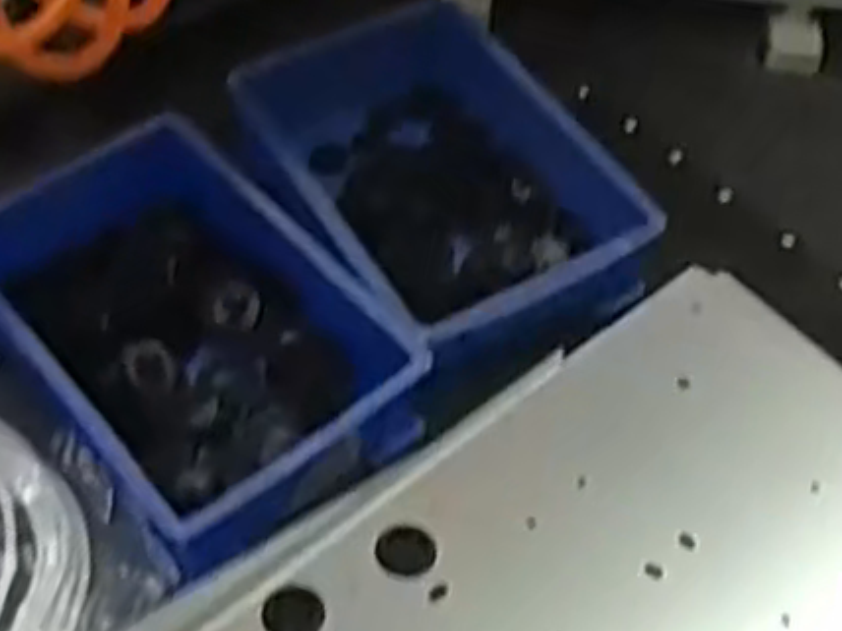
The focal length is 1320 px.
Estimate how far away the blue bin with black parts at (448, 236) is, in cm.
98.1
